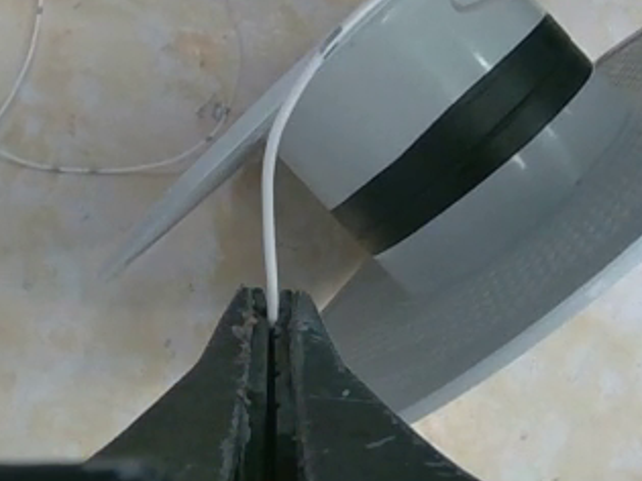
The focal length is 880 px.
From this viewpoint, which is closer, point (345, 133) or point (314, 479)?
point (314, 479)

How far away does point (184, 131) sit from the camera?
0.336 meters

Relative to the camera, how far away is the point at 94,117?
12.93 inches

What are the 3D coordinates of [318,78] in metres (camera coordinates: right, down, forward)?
(-0.001, -0.040, 0.217)

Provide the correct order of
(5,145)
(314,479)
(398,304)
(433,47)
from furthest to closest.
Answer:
(5,145) → (398,304) → (433,47) → (314,479)

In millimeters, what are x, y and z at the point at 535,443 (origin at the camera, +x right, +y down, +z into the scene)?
(84, 80, 359)

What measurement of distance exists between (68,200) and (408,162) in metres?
0.158

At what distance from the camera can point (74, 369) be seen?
321 millimetres

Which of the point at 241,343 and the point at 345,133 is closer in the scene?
the point at 241,343

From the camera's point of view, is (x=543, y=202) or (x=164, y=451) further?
(x=543, y=202)

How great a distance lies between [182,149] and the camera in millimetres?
335

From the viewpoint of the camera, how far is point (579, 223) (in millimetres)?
195

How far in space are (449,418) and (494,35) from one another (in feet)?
0.598

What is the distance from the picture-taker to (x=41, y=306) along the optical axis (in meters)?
0.320

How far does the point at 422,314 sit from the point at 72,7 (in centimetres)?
19.6

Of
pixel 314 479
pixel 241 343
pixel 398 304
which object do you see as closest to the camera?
pixel 314 479

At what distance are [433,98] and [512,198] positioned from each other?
3.1 centimetres

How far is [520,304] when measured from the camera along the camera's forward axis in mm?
183

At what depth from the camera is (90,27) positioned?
33.0 cm

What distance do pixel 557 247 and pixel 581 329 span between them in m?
0.185

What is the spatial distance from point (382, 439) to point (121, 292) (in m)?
0.250

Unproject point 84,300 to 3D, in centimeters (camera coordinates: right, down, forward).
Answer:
(-8.8, 2.2, 32.3)

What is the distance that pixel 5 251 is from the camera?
12.52 inches
